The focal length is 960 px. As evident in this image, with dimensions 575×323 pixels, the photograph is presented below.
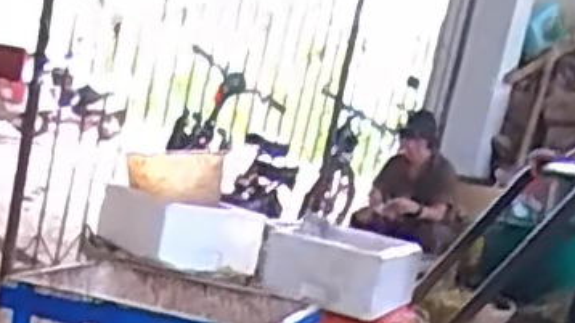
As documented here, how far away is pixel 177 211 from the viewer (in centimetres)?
241.9

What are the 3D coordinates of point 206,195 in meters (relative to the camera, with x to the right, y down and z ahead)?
(-0.243, 0.101, 2.858)

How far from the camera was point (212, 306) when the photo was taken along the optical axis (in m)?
2.037

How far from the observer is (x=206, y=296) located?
2.067 meters

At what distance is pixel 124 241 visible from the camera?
2686 mm

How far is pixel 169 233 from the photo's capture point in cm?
245.8

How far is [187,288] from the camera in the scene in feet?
6.778

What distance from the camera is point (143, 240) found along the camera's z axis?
2594 mm

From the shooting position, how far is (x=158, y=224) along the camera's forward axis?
2513mm

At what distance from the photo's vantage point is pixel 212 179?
282.9cm
